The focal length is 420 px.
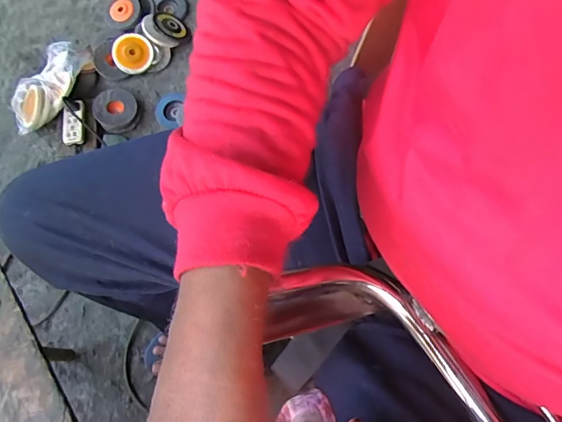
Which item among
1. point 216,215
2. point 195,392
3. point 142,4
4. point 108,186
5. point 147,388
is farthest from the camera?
point 142,4

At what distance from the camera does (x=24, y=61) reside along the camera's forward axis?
102.6 cm

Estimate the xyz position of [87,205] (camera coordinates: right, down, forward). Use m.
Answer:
(-0.178, -0.005, 0.383)

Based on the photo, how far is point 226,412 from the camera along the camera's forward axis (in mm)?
154

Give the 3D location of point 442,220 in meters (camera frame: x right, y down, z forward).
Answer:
(0.083, 0.005, 0.214)

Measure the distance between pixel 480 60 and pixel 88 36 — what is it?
109.8cm

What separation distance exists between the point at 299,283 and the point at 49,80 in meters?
0.905

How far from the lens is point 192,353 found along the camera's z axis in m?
0.166

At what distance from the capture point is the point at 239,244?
18.5 centimetres

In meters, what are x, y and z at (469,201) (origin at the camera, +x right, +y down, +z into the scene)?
(0.090, -0.005, 0.198)

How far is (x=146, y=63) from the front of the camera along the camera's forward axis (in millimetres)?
1008

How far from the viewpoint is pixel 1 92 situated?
975 millimetres

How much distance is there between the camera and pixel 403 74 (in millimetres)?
246

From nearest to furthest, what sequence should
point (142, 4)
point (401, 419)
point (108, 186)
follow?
point (401, 419)
point (108, 186)
point (142, 4)

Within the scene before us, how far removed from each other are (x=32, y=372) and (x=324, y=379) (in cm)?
29.5

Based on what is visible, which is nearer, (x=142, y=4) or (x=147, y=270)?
(x=147, y=270)

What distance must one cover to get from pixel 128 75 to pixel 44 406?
0.802 metres

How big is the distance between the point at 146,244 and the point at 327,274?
17.7 centimetres

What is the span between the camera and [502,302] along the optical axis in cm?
20.7

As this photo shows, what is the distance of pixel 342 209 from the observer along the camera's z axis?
348 millimetres

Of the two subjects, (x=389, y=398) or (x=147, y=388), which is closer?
(x=389, y=398)

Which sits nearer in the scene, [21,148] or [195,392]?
[195,392]

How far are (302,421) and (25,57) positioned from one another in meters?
1.091
